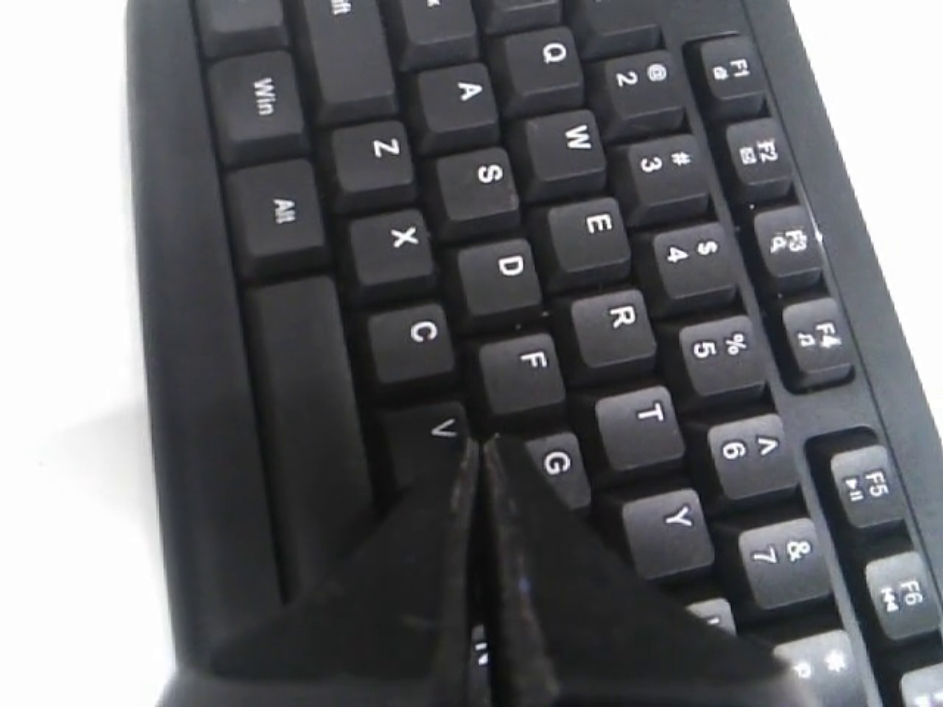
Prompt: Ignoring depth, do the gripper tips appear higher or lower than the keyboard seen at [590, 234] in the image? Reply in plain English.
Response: In the image, the gripper tips appear lower than the keyboard seen at [590, 234].

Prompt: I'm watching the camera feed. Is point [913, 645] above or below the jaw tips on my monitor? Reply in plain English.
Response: Point [913, 645] appears below the jaw tips in the frame.

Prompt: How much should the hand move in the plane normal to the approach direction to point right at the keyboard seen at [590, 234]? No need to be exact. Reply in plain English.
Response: The sideways and vertical offset from the gripper's axis to the keyboard seen at [590, 234] is 22 millimeters right and 40 millimeters up.

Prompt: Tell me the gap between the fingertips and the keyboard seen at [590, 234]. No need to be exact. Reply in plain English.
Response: Distance from the claw tips to the keyboard seen at [590, 234] is estimated at 60 millimeters.

